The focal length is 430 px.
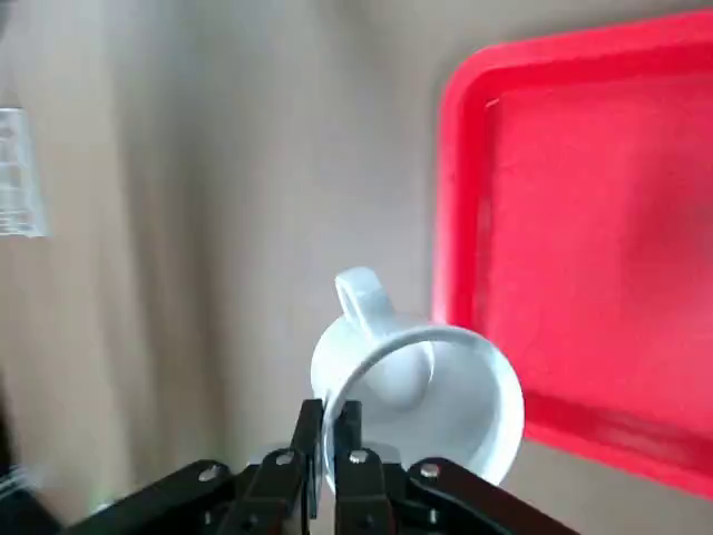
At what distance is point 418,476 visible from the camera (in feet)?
0.334

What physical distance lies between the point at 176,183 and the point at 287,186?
0.565 feet

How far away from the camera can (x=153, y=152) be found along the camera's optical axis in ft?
1.691

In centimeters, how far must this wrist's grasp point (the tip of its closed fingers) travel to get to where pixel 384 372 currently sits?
4.4

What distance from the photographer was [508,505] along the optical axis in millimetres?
89

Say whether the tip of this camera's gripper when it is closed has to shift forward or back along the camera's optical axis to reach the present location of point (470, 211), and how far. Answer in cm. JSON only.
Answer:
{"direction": "forward", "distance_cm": 15.3}

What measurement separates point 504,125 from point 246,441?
0.457 meters

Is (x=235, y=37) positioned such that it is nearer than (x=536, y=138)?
No

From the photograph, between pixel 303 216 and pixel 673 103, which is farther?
pixel 303 216

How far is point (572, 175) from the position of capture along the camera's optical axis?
27.9 cm

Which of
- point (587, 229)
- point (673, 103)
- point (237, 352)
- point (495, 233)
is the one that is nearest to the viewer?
point (673, 103)

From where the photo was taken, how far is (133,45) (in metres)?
0.496

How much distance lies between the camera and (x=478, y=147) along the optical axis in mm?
299

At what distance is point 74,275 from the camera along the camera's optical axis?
692mm

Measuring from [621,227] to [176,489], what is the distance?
0.280 meters

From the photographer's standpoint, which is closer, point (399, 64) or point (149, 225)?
point (399, 64)

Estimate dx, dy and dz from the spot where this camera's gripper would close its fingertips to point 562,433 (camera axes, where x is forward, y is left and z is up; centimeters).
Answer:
(14.0, -14.9, -5.8)

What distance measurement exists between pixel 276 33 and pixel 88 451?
0.824 metres

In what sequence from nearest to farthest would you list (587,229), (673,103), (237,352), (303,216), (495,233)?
(673,103), (587,229), (495,233), (303,216), (237,352)

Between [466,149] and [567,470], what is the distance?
249 millimetres

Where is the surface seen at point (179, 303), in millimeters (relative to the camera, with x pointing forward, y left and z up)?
(547, 226, -44)

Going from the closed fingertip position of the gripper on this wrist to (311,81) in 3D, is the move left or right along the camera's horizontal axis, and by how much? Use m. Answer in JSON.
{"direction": "left", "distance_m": 0.032}

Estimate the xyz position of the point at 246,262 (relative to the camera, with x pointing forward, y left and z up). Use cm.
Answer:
(46.5, 12.0, 0.8)

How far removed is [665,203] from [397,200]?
0.180 meters

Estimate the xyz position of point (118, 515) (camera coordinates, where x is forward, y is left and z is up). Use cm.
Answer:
(8.9, 5.0, -5.1)

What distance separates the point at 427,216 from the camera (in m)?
0.340

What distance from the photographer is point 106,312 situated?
0.656 m
